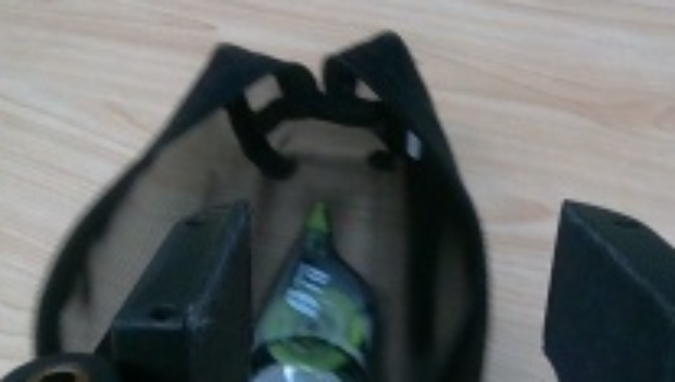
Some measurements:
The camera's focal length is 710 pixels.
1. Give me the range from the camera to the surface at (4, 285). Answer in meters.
Somewhere near 0.258 m.
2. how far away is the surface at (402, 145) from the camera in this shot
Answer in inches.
Somewhere near 10.8 in.
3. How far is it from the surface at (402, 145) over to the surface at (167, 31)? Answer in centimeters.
The distance is about 13.6 cm.
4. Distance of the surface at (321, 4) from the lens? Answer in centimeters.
About 34.0 cm from the camera.
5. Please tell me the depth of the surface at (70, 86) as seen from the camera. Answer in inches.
Around 12.6 in.
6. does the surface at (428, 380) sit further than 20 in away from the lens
no
